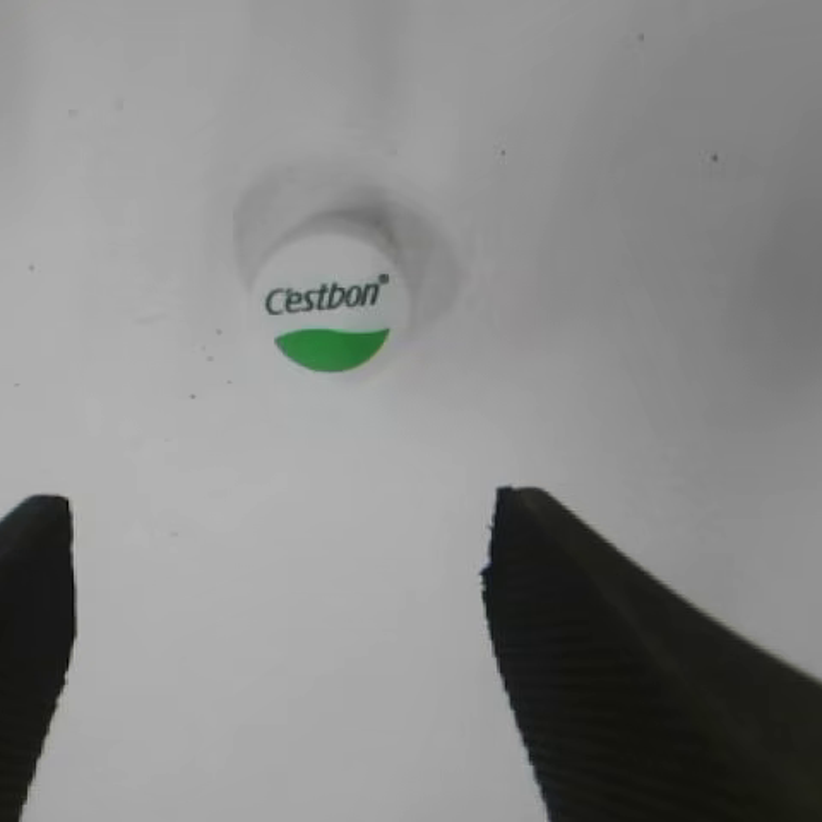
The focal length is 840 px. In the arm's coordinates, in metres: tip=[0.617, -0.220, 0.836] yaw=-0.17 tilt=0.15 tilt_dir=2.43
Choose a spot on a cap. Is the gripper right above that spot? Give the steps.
Cap: at (327, 298)
Spot straight below the gripper: (306, 441)
Offset right in the picture ~ 0.004 m
Offset up in the picture ~ 0.031 m
Picture right, in the arm's axes = (cos(yaw), sin(yaw)) = (cos(-0.17), sin(-0.17)) = (0.986, -0.169)
Picture up, in the arm's axes = (-sin(yaw), cos(yaw)) = (0.169, 0.986)
Move = offset right * picture right + offset up * picture up = 0.004 * (0.986, -0.169) + 0.031 * (0.169, 0.986) = (0.009, 0.030) m
Goal = tip + move = (0.617, -0.220) + (0.009, 0.030) = (0.626, -0.190) m
Distance to move = sqrt(0.009**2 + 0.030**2) = 0.031 m
Lined up (within 0.02 m)? 0.031 >= 0.02, so no
